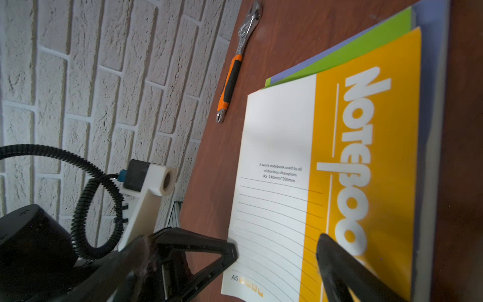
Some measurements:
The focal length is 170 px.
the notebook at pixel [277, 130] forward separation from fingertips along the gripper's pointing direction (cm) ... 11
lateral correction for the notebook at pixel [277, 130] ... right
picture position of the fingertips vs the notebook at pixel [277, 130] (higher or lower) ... lower
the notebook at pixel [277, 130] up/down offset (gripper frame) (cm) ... 2 up
